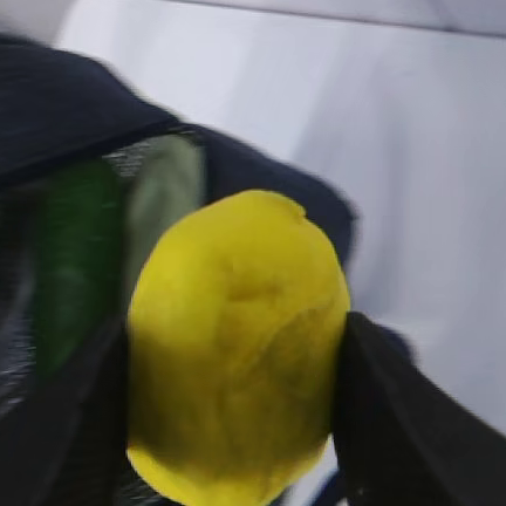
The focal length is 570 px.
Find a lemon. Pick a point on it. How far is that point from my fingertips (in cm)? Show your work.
Where the fingertips would meet: pixel (230, 352), depth ≈ 12.1 cm
Lemon: pixel (236, 347), depth ≈ 10.4 cm
Forward = object depth - fingertip depth = 10.4 - 12.1 = -1.7 cm
Right of the fingertips ≈ 0.1 cm
Down from the fingertips ≈ -0.4 cm
Distance = sqrt(forward^2 + right^2 + down^2) = sqrt((-1.7)^2 + 0.1^2 + (-0.4)^2) = 1.7 cm
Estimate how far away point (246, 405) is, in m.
0.106
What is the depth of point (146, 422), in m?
0.110
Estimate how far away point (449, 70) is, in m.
0.356
